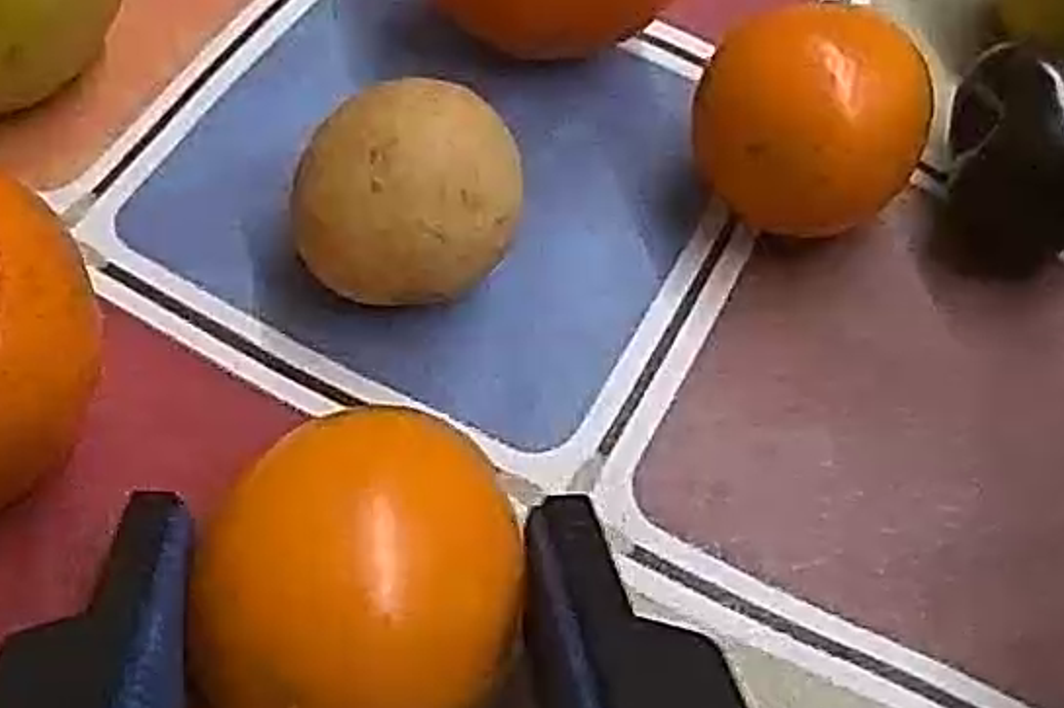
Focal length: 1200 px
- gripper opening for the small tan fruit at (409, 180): 2.7cm
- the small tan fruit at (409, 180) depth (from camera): 13.6cm
